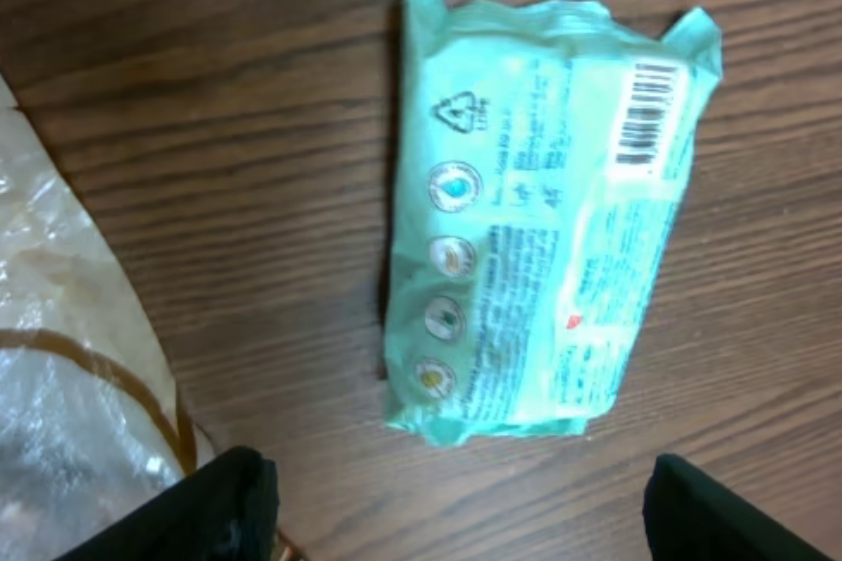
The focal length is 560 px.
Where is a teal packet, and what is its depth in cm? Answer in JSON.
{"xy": [553, 100], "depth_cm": 12.6}
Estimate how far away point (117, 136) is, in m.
0.136
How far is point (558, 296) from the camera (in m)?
0.150
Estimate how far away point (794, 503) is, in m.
0.262
